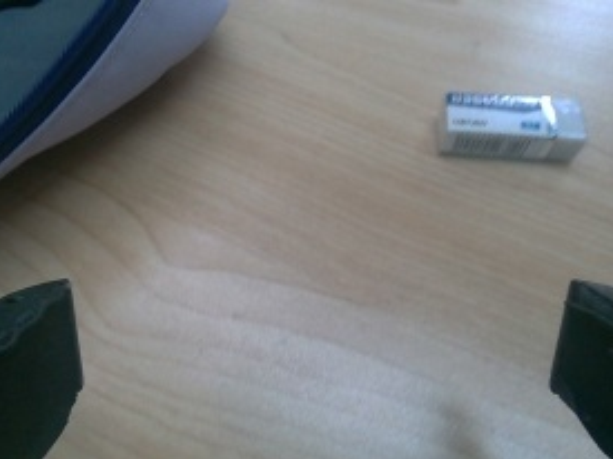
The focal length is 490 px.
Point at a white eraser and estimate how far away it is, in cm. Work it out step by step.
Position in the image: (516, 128)
Endpoints: (441, 123), (585, 130)
Span in pixels = sqrt((585 - 441)**2 + (130 - 123)**2) = 144 px
Real span ~ 4.4 cm
Distance from the camera = focal length * real span / span in pixels = 490 * 4.4 / 144 = 15.0 cm
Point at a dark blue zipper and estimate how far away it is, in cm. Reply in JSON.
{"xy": [7, 134], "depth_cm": 12.4}
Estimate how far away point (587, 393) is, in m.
0.079
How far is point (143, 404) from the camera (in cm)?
12.6
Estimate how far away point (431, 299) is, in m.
0.137
